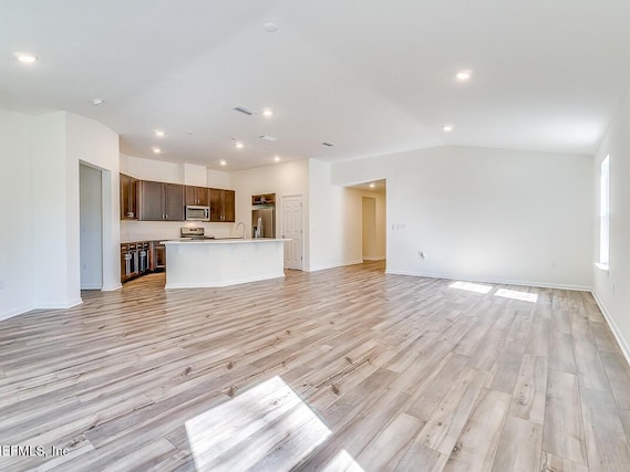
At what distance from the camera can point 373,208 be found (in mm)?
11558

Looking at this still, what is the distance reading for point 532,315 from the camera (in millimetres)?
4247

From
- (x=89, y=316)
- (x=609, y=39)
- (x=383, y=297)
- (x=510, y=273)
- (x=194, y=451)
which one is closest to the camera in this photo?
(x=194, y=451)

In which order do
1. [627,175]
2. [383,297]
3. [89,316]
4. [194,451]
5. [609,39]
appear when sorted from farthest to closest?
[383,297] → [89,316] → [627,175] → [609,39] → [194,451]

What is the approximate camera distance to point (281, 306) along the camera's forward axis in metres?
4.56

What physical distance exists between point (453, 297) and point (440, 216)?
2.52 metres

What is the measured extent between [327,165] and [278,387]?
7396mm

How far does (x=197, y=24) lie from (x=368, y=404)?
325 centimetres

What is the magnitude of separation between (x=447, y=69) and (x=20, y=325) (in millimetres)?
5544

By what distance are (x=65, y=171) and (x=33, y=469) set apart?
164 inches

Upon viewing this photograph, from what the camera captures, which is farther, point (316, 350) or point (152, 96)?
point (152, 96)

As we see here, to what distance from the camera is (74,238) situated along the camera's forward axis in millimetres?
4583

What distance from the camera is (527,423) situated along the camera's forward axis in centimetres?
193

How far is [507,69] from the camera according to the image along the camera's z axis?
3084 mm

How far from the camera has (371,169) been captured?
8315 mm

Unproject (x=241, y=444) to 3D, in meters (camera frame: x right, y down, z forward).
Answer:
(-0.38, 1.09, 1.66)

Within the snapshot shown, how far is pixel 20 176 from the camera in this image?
13.8 ft

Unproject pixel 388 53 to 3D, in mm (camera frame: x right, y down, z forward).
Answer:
(694, -1753, 3110)

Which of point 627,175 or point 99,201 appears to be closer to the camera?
point 627,175

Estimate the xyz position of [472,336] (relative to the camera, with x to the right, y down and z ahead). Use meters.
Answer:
(1.62, 1.05, 3.41)

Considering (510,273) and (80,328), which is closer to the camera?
(80,328)

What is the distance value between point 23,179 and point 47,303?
1.76 metres

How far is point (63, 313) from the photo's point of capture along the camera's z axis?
4.15 metres
